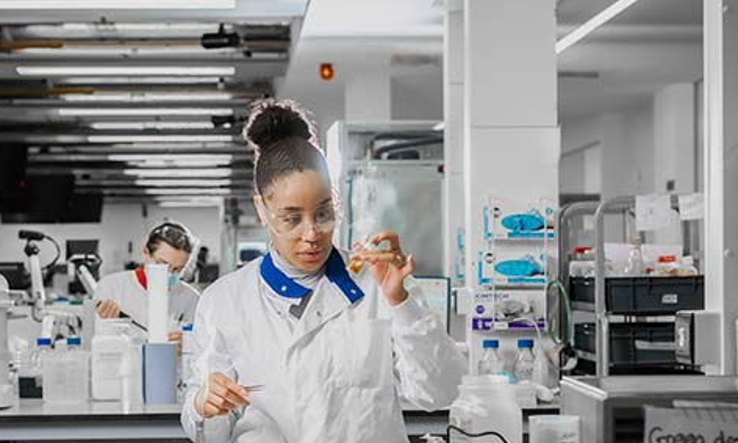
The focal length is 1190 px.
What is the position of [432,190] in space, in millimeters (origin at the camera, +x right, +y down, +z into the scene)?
(419, -207, 7992)

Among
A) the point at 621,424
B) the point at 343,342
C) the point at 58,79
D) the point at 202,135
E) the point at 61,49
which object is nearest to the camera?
the point at 621,424

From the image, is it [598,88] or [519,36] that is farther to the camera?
[598,88]

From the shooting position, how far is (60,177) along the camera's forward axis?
2030cm

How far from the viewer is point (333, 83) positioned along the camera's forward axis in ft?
35.0

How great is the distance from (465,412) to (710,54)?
1.12 meters

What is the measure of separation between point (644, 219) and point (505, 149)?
1.84 meters

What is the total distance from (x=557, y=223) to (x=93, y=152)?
12294 millimetres

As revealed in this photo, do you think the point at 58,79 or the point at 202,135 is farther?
the point at 202,135

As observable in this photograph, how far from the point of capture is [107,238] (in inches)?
1178

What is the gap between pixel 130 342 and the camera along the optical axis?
471cm

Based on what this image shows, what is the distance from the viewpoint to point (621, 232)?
511 inches

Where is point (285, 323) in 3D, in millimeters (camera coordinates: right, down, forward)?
(-194, 236, 2761)

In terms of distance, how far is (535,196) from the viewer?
19.4 feet

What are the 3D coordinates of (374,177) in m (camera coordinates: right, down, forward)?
(0.03, -0.29, 7.93)

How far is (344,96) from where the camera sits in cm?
1109

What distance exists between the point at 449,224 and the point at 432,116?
5.60m

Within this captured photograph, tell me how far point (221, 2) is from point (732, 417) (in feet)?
21.5

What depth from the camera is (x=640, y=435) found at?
1.75 meters

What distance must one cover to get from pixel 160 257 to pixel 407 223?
2.06 metres

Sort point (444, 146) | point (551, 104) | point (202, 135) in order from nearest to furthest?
point (551, 104) → point (444, 146) → point (202, 135)

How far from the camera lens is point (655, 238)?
37.7 feet

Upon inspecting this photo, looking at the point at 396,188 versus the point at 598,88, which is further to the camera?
the point at 598,88
